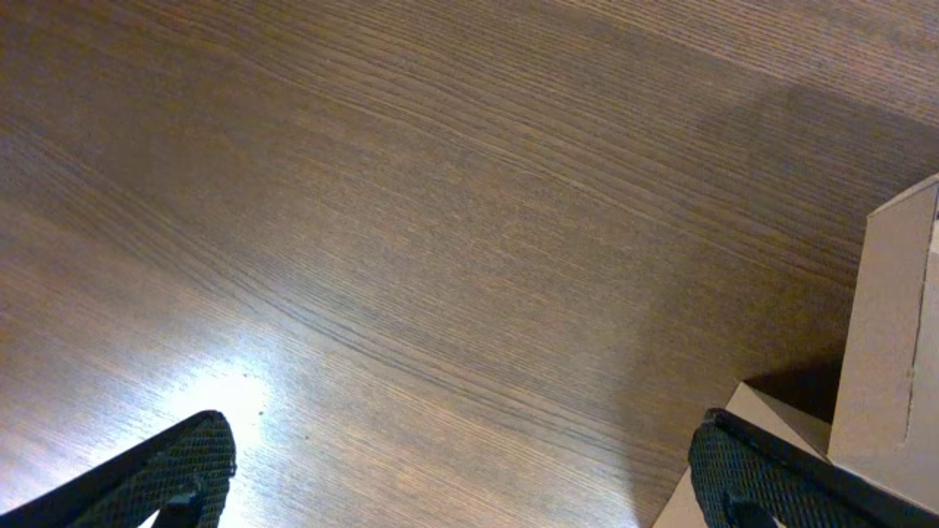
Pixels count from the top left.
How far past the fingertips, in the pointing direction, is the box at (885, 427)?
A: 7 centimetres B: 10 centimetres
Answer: A
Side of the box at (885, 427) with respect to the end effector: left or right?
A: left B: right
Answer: B
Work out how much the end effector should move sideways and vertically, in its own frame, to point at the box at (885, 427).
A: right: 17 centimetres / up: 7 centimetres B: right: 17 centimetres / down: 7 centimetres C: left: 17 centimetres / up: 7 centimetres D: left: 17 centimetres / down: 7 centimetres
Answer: B
